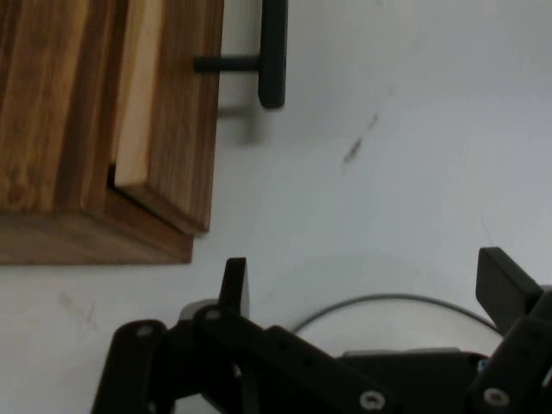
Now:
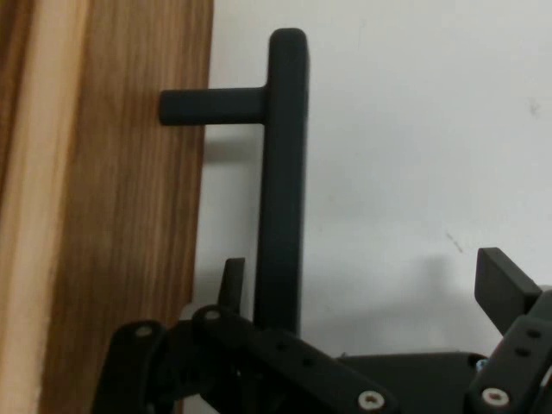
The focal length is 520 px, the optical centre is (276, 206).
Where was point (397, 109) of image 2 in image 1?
out of view
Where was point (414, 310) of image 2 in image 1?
[352, 37]
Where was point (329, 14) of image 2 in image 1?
out of view
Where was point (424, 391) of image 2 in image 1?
on the gripper
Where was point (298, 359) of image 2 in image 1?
on the gripper
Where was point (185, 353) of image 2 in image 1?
moved
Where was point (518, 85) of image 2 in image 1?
out of view
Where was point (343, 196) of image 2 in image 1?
out of view
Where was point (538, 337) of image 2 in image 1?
on the gripper
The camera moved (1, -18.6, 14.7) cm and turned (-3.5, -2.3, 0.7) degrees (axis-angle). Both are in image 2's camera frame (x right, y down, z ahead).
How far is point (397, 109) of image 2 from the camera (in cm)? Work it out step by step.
Match in image 1: out of view, so can't triangulate
Estimated depth ≈ 23.6 cm
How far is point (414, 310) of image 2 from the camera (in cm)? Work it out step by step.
Match in image 1: (352, 37)
Lens distortion: small
Without the rotation = (352, 37) rotated by (3.5, 2.3, -0.7) degrees = (373, -1)
Disparity in y = -1 - 310 = -311 px
Pixels from centre = -1 - 206 = -207 px
Depth = (focal length * move down - pixels from centre * move ahead) / disparity = (520 * (-18.6) - (-207) * 14.7) / (-311) = (-9672 - (-3042.9)) / (-311) = -6629.1 / (-311) = 21.3 cm
